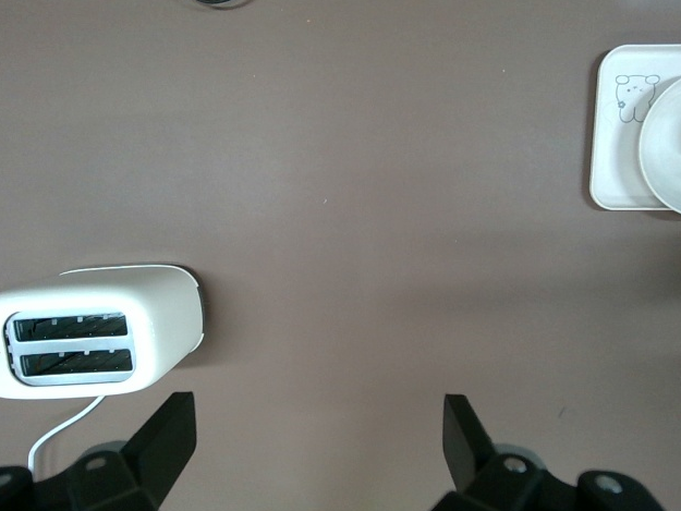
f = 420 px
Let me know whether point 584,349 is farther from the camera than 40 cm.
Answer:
Yes
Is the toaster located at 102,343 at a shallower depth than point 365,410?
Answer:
Yes
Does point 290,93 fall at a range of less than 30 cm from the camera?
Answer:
No
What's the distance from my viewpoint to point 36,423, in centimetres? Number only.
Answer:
65.5
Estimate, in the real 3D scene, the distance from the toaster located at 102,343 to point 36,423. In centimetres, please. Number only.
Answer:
30.7
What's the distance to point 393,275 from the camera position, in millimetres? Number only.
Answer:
618
